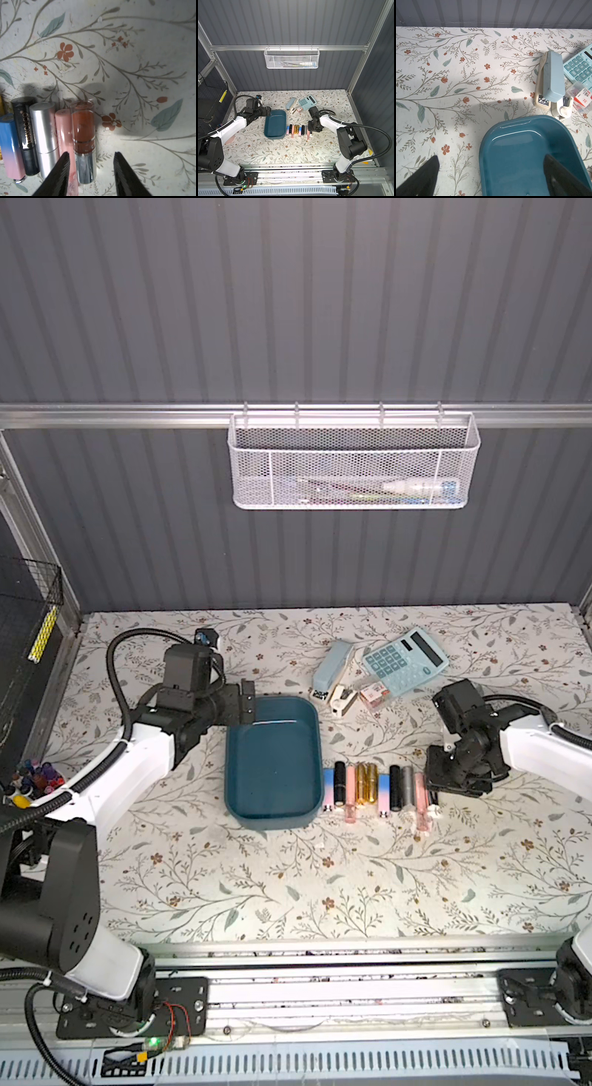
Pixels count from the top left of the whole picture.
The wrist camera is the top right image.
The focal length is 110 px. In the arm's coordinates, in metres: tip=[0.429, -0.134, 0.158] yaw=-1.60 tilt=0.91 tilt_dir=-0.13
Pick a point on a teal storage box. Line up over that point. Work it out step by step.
Teal storage box: at (520, 161)
Spot straight below the gripper: (483, 157)
Offset right in the picture ≈ 0.078 m
Offset up in the picture ≈ -0.010 m
Picture right, in the arm's axes = (cos(yaw), sin(yaw)) = (cos(-1.60), sin(-1.60)) = (-0.029, -1.000)
Picture up, in the arm's axes = (-sin(yaw), cos(yaw)) = (1.000, -0.029)
Move = offset right · picture right + offset up · picture up = 0.078 · (-0.029, -1.000) + (-0.010) · (1.000, -0.029) = (-0.012, -0.078) m
Goal = tip + move = (0.429, -0.134) + (-0.012, -0.078) = (0.417, -0.212) m
Length of the move = √((-0.012)² + (-0.078)²) = 0.079 m
Lined up before moving (within 0.02 m)? 0.079 ≥ 0.02, so no
